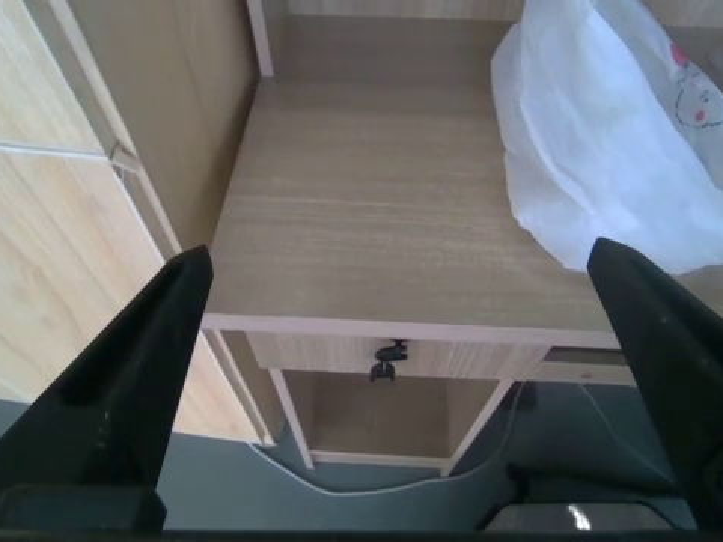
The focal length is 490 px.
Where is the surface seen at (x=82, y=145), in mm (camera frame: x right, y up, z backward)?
(-195, 87, -344)

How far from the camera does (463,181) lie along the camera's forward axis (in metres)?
0.493

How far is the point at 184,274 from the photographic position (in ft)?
0.372

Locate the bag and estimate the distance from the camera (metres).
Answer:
(624,122), 0.386 metres

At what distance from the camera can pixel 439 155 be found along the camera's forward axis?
1.685 feet

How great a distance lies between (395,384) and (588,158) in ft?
2.159

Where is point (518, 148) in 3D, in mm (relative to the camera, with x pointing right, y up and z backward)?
(143, 112, -463)

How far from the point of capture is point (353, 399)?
37.52 inches

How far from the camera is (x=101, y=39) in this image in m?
0.314

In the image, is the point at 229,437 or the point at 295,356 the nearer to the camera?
the point at 295,356

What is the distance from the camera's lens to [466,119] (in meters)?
0.547

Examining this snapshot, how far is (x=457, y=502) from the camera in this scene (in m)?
0.973

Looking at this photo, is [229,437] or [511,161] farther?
[229,437]

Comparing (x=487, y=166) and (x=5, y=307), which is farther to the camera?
(x=5, y=307)

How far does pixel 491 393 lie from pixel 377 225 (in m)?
0.288

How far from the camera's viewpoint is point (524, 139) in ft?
1.465

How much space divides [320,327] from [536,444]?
2.644 feet

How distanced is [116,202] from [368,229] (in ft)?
0.689
